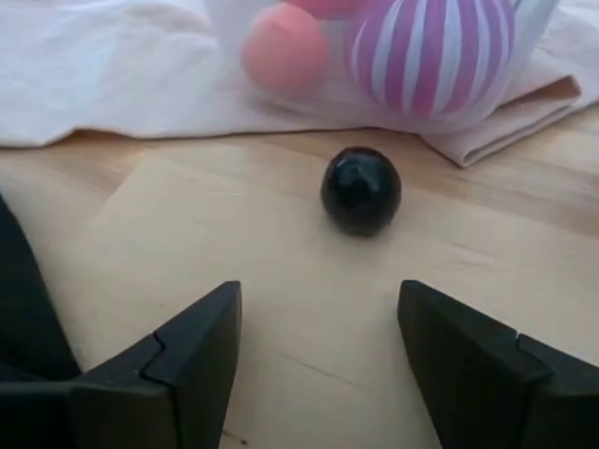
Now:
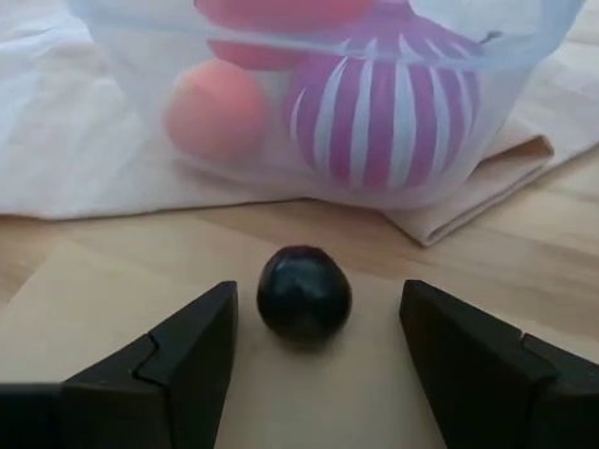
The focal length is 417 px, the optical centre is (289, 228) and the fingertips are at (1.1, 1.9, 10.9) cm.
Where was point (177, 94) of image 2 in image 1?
[255, 30]
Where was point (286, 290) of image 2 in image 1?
[348, 181]
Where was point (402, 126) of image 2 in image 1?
[449, 49]
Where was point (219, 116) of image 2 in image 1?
[290, 51]
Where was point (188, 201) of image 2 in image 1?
[258, 127]
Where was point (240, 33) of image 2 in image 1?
out of view
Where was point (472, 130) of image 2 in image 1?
[508, 59]
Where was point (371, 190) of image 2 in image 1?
[417, 116]
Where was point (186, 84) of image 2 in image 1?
[263, 20]
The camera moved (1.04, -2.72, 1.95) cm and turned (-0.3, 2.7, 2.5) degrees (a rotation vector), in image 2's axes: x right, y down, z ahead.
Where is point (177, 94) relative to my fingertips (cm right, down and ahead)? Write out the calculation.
Match in image 1: (255, 30)
Lens distortion: small
Corrected for the turn = (255, 30) rotated by (0.3, -2.7, -2.5) degrees = (226, 28)
Shift in y = 28 − 94 = -66 px
Pixels from centre = 28 − 228 = -200 px
Depth = (focal length × move down − pixels from centre × move ahead) / shift = (417 × (-2.72) − (-200) × 1.95) / (-66) = (-1134.24 − (-390)) / (-66) = -744.24 / (-66) = 11.3 cm
Right of the camera = (x − centre x) × depth / focal length = (177 − 289) × 11.3 / 417 = -3.0 cm
Down from the camera = (y − centre y) × depth / focal length = (94 − 228) × 11.3 / 417 = -3.6 cm
From the fingertips = (right, down, depth) − fingertips = (-3.0, -3.6, 11.3) − (1.1, 1.9, 10.9) = (-4.1, -5.5, 0.4) cm
Would the fingertips close on that exact spot? no
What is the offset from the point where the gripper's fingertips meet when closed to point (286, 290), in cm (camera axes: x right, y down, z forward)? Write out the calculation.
Match in image 1: (348, 181)
Lens distortion: small
Corrected for the turn = (348, 181) rotated by (0.3, -2.7, -2.5) degrees = (326, 177)
Shift in y = 177 − 290 = -113 px
Pixels from centre = 177 − 228 = -51 px
Depth = (focal length × move down − pixels from centre × move ahead) / shift = (417 × (-2.72) − (-51) × 1.95) / (-113) = (-1134.24 − (-99.45)) / (-113) = -1034.79 / (-113) = 9.2 cm
Right of the camera = (x − centre x) × depth / focal length = (286 − 289) × 9.2 / 417 = -0.1 cm
Down from the camera = (y − centre y) × depth / focal length = (290 − 228) × 9.2 / 417 = 1.4 cm
From the fingertips = (right, down, depth) − fingertips = (-0.1, 1.4, 9.2) − (1.1, 1.9, 10.9) = (-1.2, -0.5, -1.7) cm
Would the fingertips close on that exact spot? maybe
